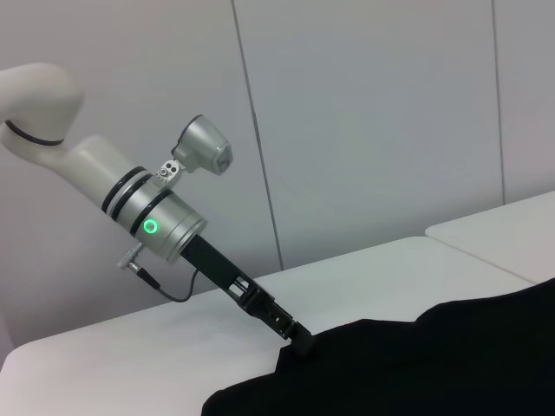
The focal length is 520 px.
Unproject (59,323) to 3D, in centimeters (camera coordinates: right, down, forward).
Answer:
(-33.0, 16.8, 78.3)

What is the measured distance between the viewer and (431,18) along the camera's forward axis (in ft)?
2.618

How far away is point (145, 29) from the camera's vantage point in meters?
0.712

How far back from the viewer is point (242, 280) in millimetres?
488

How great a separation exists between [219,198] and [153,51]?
22.8 centimetres

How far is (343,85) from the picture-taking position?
0.796 m

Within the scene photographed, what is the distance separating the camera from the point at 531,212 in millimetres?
815

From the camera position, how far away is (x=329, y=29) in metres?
0.769

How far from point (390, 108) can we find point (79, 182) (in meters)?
0.511

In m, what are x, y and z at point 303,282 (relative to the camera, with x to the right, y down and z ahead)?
(0.029, 0.099, 0.717)

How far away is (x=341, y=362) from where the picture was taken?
1.622 feet

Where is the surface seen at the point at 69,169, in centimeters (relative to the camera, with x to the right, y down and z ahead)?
(-19.0, -3.6, 47.4)

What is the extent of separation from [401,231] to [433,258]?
6.71 inches

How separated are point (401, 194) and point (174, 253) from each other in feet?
1.606

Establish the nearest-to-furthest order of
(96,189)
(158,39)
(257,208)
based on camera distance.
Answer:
1. (96,189)
2. (158,39)
3. (257,208)

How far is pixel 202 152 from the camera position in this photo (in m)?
0.510

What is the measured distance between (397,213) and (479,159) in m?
0.164

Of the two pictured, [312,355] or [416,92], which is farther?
[416,92]

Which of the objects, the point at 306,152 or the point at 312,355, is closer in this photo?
the point at 312,355

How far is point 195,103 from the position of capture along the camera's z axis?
754 mm

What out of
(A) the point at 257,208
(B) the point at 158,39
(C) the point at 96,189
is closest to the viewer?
(C) the point at 96,189

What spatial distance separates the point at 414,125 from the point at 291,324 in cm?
46.0

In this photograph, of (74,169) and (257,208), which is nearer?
(74,169)
